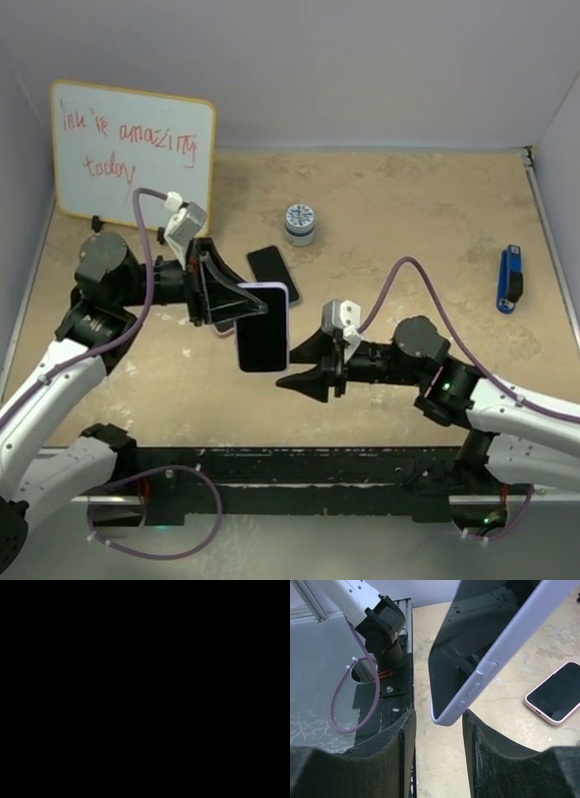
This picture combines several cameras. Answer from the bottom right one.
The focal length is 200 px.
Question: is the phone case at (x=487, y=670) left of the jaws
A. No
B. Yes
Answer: A

